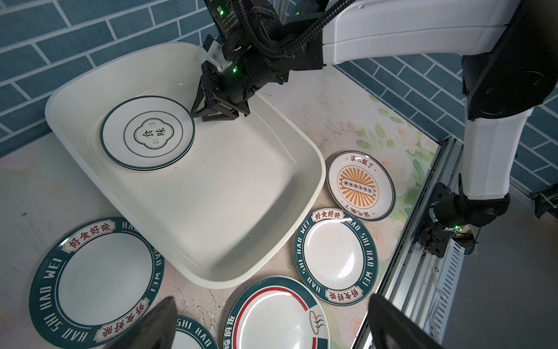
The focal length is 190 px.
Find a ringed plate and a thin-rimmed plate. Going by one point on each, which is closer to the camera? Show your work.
Ringed plate: pixel (277, 317), depth ≈ 35.1 cm
Thin-rimmed plate: pixel (147, 133), depth ≈ 42.2 cm
Depths: 35.1 < 42.2
Closer to the camera: ringed plate
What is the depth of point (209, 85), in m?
0.33
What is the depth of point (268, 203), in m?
0.43
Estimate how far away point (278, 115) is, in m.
0.41
